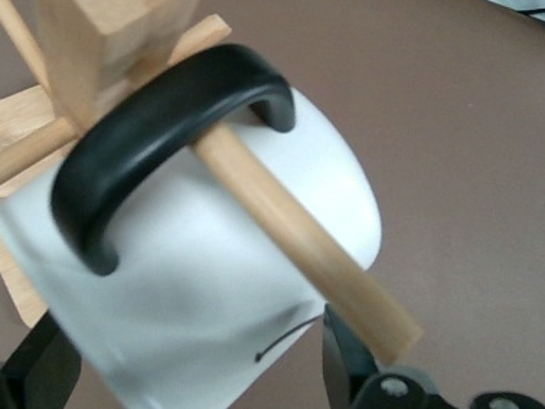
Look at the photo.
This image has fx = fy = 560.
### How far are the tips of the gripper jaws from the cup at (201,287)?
3.7 cm

